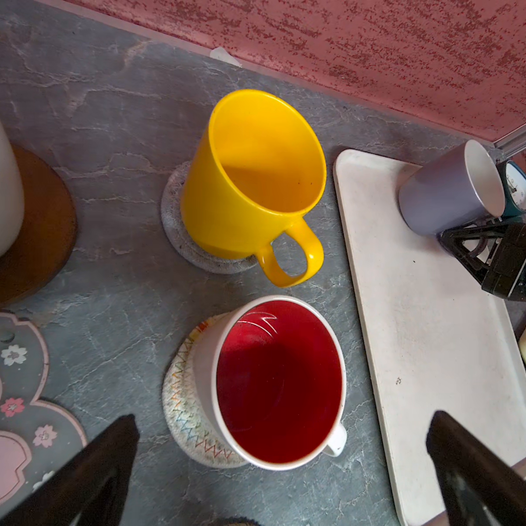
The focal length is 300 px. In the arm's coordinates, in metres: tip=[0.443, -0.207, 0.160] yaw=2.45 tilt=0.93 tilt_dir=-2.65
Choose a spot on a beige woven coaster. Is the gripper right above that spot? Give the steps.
Beige woven coaster: pixel (184, 410)
Where the gripper would land: (222, 415)
Error right in the image ≈ -0.003 m
Error up in the image ≈ -0.003 m
Image right, in the arm's axes = (cos(yaw), sin(yaw)) = (cos(2.45), sin(2.45)) = (-0.770, 0.638)
Image up, in the arm's axes = (-sin(yaw), cos(yaw)) = (-0.638, -0.770)
Move = error right · image right + error up · image up = -0.003 · (-0.770, 0.638) + (-0.003) · (-0.638, -0.770) = (0.004, 0.000) m
New position = tip + move = (0.443, -0.207) + (0.004, 0.000) = (0.447, -0.207) m
Length of the move = √(0.004² + 0.000²) = 0.004 m
Lined up (within 0.02 m)? 0.004 < 0.02, so yes
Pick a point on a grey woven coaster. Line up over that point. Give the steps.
Grey woven coaster: pixel (174, 228)
Where the gripper would land: (222, 415)
Error right in the image ≈ -0.025 m
Error up in the image ≈ 0.125 m
Image right, in the arm's axes = (cos(yaw), sin(yaw)) = (cos(2.45), sin(2.45)) = (-0.770, 0.638)
Image up, in the arm's axes = (-sin(yaw), cos(yaw)) = (-0.638, -0.770)
Move = error right · image right + error up · image up = -0.025 · (-0.770, 0.638) + 0.125 · (-0.638, -0.770) = (-0.060, -0.112) m
New position = tip + move = (0.443, -0.207) + (-0.060, -0.112) = (0.383, -0.319) m
Length of the move = √((-0.060)² + (-0.112)²) = 0.127 m
Already lined up (within 0.02 m)? 0.127 ≥ 0.02, so no
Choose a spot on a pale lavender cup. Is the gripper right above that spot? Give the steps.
Pale lavender cup: pixel (453, 191)
Where the gripper would land: (222, 415)
Error right in the image ≈ 0.250 m
Error up in the image ≈ 0.197 m
Image right, in the arm's axes = (cos(yaw), sin(yaw)) = (cos(2.45), sin(2.45)) = (-0.770, 0.638)
Image up, in the arm's axes = (-sin(yaw), cos(yaw)) = (-0.638, -0.770)
Move = error right · image right + error up · image up = 0.250 · (-0.770, 0.638) + 0.197 · (-0.638, -0.770) = (-0.318, 0.008) m
New position = tip + move = (0.443, -0.207) + (-0.318, 0.008) = (0.125, -0.199) m
Length of the move = √((-0.318)² + 0.008²) = 0.318 m
Lined up (within 0.02 m)? 0.318 ≥ 0.02, so no
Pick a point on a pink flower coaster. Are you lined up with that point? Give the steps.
Pink flower coaster: pixel (15, 364)
Where the gripper would land: (222, 415)
Error right in the image ≈ -0.105 m
Error up in the image ≈ 0.025 m
Image right, in the arm's axes = (cos(yaw), sin(yaw)) = (cos(2.45), sin(2.45)) = (-0.770, 0.638)
Image up, in the arm's axes = (-sin(yaw), cos(yaw)) = (-0.638, -0.770)
Move = error right · image right + error up · image up = -0.105 · (-0.770, 0.638) + 0.025 · (-0.638, -0.770) = (0.065, -0.086) m
New position = tip + move = (0.443, -0.207) + (0.065, -0.086) = (0.508, -0.293) m
Length of the move = √(0.065² + (-0.086)²) = 0.108 m
Lined up (within 0.02 m)? 0.108 ≥ 0.02, so no
